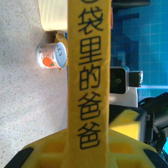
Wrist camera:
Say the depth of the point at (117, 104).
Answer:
The point at (117, 104) sits about 21.5 cm away.
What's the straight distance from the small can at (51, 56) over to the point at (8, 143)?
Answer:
It's about 23.1 cm.
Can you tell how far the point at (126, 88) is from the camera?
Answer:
20.5 cm, roughly.
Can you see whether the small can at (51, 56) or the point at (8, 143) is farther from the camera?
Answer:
The small can at (51, 56) is the more distant one.
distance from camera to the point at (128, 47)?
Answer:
57.0 cm or so.
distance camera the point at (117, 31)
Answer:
I'd say 57.5 cm.
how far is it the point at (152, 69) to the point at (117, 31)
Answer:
They're about 21.5 cm apart.
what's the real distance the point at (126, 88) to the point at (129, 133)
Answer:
I get 8.4 cm.
